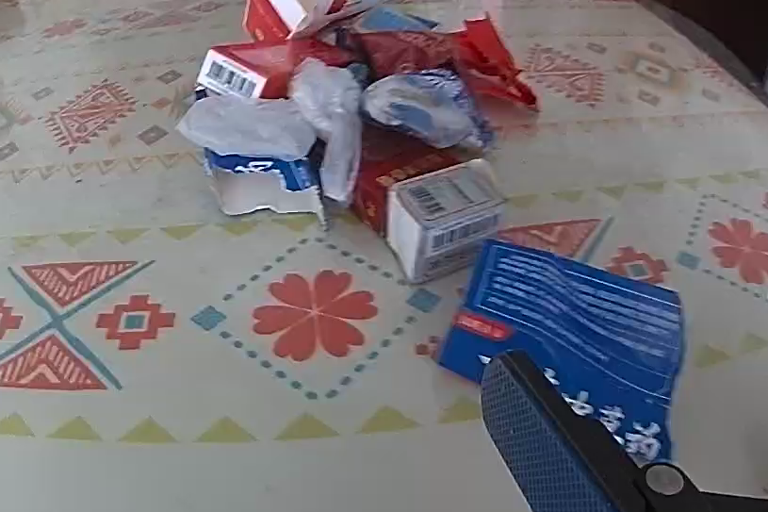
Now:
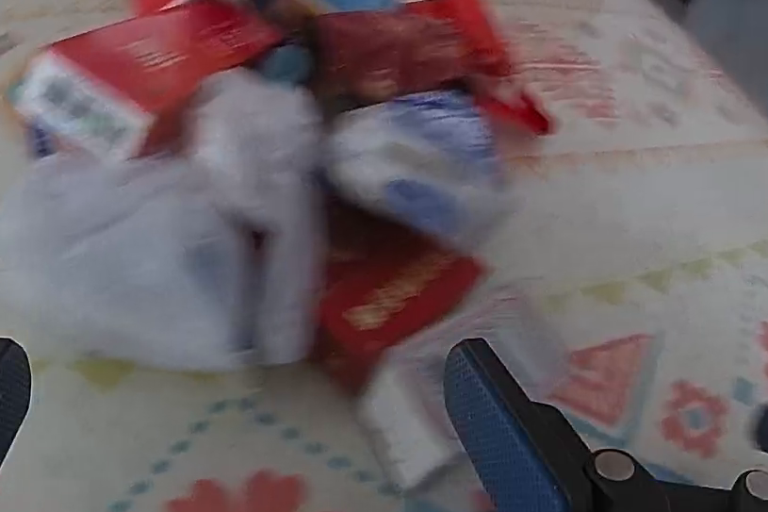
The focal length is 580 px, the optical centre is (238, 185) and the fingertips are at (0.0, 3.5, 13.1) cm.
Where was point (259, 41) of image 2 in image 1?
[341, 59]
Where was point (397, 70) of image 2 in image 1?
[412, 63]
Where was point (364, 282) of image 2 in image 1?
[386, 168]
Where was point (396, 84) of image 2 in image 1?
[411, 70]
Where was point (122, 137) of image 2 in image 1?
[253, 88]
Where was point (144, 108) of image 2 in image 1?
[264, 74]
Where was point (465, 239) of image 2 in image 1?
[440, 138]
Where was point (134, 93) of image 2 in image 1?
[259, 69]
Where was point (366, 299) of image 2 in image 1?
[386, 174]
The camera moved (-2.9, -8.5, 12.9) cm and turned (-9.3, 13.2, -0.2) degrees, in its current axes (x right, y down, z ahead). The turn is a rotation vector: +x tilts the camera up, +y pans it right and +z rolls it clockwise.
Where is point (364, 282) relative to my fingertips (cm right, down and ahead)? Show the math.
Match in image 1: (386, 168)
Lens distortion: small
Without the rotation = (386, 168) rotated by (9.3, -13.2, 0.2) degrees = (251, 74)
Shift in y = 74 - 282 = -208 px
Pixels from centre = 74 - 185 = -111 px
Depth = (focal length * move down - pixels from centre * move ahead) / shift = (580 * (-8.5) - (-111) * 12.9) / (-208) = (-4930 - (-1431.9)) / (-208) = -3498.1 / (-208) = 16.8 cm
Right of the camera ~ 3.8 cm
Down from the camera ~ 2.9 cm
From the fingertips = (right, down, depth) - fingertips = (3.8, 2.9, 16.8) - (0.0, 3.5, 13.1) = (3.8, -0.6, 3.7) cm
Between the fingers? no
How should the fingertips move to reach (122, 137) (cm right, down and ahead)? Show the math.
Match in image 1: (253, 88)
Lens distortion: small
Without the rotation = (253, 88) rotated by (9.3, -13.2, 0.2) degrees = (116, -16)
Shift in y = -16 - 137 = -153 px
Pixels from centre = -16 - 185 = -201 px
Depth = (focal length * move down - pixels from centre * move ahead) / shift = (580 * (-8.5) - (-201) * 12.9) / (-153) = (-4930 - (-2592.9)) / (-153) = -2337.1 / (-153) = 15.3 cm
Right of the camera = (x - centre x) * depth / focal length = (122 - 238) * 15.3 / 580 = -3.1 cm
Down from the camera = (y - centre y) * depth / focal length = (137 - 185) * 15.3 / 580 = -1.3 cm
From the fingertips = (right, down, depth) - fingertips = (-3.1, -1.3, 15.3) - (0.0, 3.5, 13.1) = (-3.1, -4.8, 2.2) cm
Between the fingers? no
